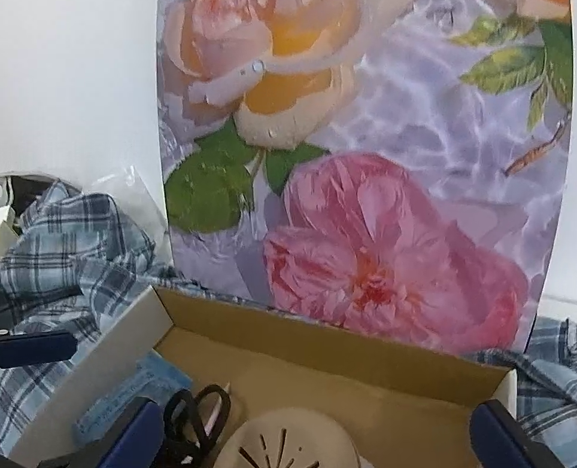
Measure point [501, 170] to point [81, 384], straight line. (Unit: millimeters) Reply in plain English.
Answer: A string stretched from point [501, 170] to point [81, 384] would measure 274 millimeters.
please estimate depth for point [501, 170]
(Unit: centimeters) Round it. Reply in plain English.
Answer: Seen from the camera, point [501, 170] lies at a depth of 17 centimeters.
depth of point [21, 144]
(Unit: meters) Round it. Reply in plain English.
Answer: Point [21, 144] lies at roughly 0.53 meters from the camera.
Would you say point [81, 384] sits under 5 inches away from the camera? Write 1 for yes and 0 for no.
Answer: 0
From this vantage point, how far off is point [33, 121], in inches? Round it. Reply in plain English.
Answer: Measured from the camera, point [33, 121] is 19 inches away.
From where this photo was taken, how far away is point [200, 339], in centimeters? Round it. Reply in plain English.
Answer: The depth of point [200, 339] is 25 centimeters.
